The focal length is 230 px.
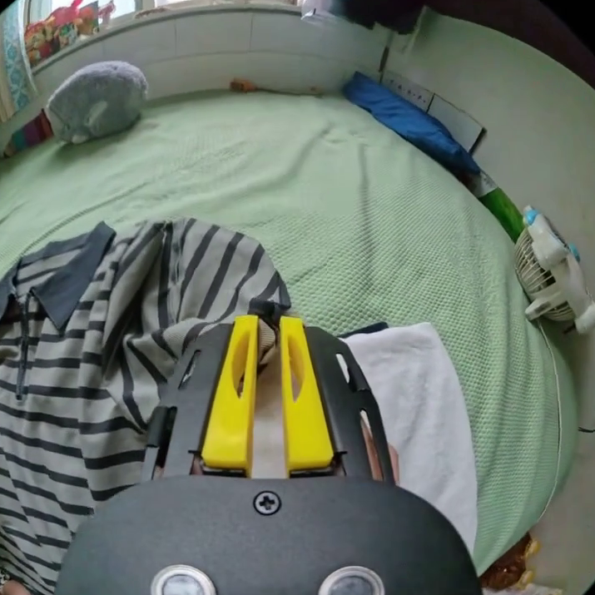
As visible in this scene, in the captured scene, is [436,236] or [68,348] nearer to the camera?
[68,348]

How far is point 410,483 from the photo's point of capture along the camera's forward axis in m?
0.15

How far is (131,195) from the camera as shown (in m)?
0.37

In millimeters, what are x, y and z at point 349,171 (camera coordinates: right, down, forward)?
(114, -271, 461)

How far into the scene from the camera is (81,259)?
0.25 meters

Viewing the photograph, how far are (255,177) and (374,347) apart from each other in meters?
0.37

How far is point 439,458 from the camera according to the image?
166 mm

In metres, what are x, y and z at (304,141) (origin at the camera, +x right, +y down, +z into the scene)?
(0.024, -0.391, 0.518)

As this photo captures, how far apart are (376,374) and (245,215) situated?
0.941ft

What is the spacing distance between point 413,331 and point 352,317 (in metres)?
0.08

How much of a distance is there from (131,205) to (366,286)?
1.418 feet

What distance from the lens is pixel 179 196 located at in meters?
0.36

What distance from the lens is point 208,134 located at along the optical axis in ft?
1.70

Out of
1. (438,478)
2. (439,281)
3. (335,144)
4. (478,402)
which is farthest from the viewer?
(335,144)

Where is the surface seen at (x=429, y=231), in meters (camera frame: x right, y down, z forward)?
(0.252, -0.129, 0.399)

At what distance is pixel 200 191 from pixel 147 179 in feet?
0.53

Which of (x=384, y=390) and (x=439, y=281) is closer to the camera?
(x=384, y=390)

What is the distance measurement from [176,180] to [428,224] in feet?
1.65

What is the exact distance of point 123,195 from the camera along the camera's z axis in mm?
365

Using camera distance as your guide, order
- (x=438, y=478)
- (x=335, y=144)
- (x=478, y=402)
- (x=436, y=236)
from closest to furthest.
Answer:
(x=438, y=478) < (x=478, y=402) < (x=436, y=236) < (x=335, y=144)

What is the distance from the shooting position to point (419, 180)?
1.653ft

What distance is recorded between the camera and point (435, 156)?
60.6 centimetres

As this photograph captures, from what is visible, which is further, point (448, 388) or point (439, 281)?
point (439, 281)
